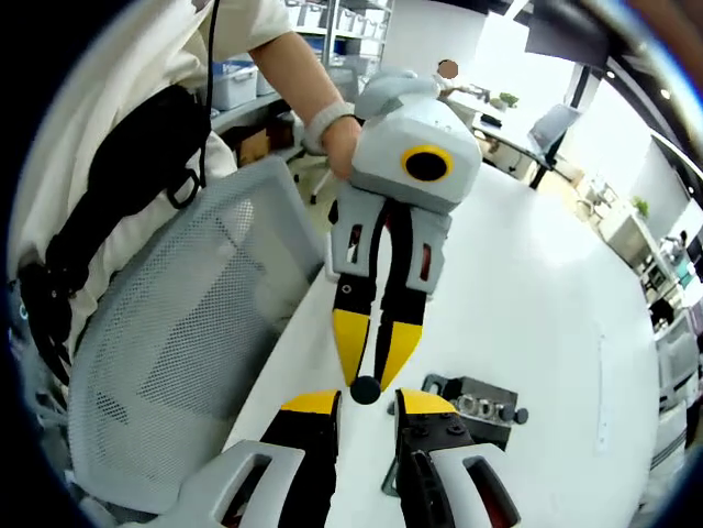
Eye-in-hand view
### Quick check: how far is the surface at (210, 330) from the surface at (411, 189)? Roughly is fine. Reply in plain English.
About 10 inches, straight-line.

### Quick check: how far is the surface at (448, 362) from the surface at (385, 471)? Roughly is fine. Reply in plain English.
About 6 inches, straight-line.

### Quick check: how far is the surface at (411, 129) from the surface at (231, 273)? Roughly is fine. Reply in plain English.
About 9 inches, straight-line.

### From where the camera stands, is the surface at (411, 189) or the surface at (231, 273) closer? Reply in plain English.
The surface at (411, 189) is closer to the camera.

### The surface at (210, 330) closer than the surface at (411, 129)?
No.

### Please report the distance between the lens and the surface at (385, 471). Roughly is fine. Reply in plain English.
7 inches, roughly.

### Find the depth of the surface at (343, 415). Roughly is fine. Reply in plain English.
9 inches, roughly.

